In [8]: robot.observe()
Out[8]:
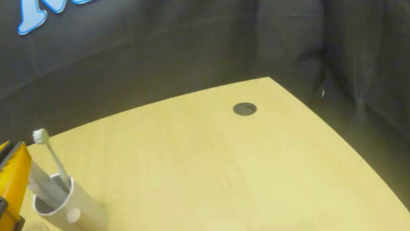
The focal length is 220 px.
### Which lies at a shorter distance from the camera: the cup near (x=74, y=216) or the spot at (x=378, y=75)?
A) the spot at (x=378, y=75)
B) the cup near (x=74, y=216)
B) the cup near (x=74, y=216)

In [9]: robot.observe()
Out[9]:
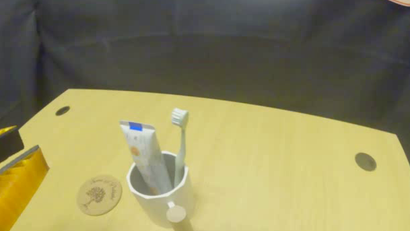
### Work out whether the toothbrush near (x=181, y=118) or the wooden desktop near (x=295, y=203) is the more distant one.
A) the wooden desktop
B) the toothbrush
A) the wooden desktop

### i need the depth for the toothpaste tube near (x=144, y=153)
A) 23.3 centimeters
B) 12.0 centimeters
A) 23.3 centimeters

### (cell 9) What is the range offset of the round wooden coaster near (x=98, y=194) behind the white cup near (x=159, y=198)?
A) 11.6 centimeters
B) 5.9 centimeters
A) 11.6 centimeters

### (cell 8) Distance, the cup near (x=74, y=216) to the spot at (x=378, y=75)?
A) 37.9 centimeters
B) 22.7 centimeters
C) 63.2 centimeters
C) 63.2 centimeters

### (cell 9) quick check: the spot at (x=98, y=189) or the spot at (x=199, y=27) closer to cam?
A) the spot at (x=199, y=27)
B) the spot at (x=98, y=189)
B) the spot at (x=98, y=189)

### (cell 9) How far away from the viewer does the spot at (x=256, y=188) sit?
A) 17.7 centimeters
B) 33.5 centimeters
B) 33.5 centimeters

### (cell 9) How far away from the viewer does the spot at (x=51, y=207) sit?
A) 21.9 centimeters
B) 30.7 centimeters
B) 30.7 centimeters

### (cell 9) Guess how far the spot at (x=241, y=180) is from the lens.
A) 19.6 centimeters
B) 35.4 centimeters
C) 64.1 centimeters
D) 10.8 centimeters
B) 35.4 centimeters

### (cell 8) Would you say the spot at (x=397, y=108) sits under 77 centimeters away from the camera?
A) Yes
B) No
A) Yes

